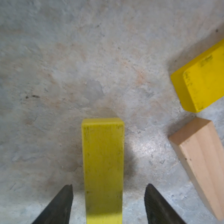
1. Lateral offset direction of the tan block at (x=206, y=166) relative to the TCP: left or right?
Right, no doubt.
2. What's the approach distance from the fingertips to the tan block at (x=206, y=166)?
Roughly 0.008 metres ahead of the tips.
